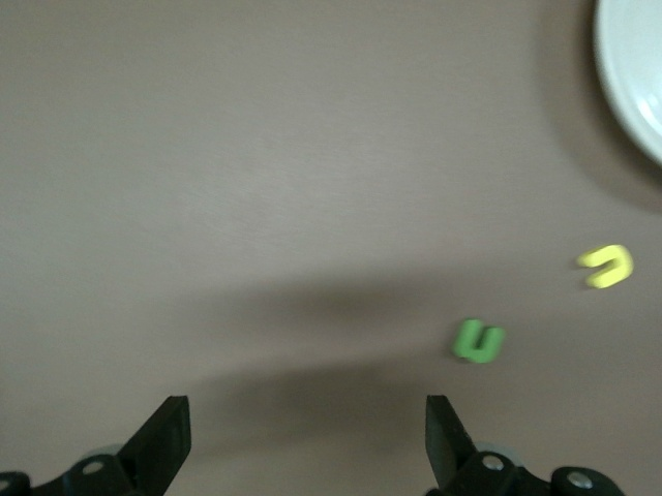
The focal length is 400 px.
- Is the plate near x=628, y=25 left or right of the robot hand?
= right
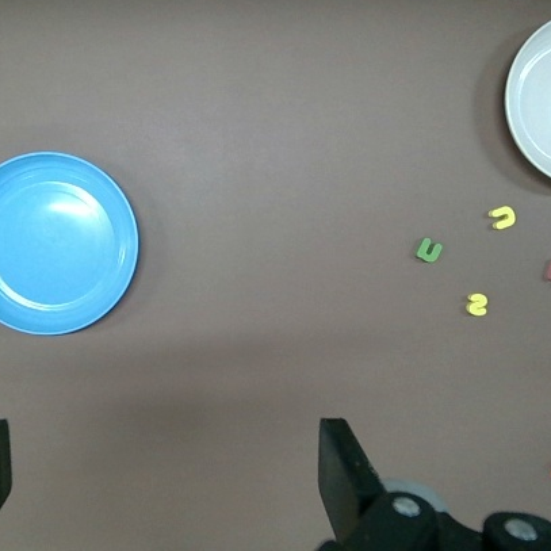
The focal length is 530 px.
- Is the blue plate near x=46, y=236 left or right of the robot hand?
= left
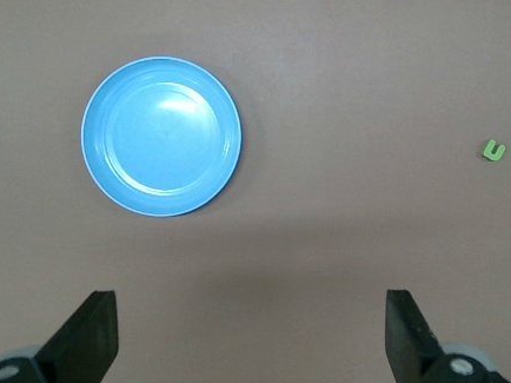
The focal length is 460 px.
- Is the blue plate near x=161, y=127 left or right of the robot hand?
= left
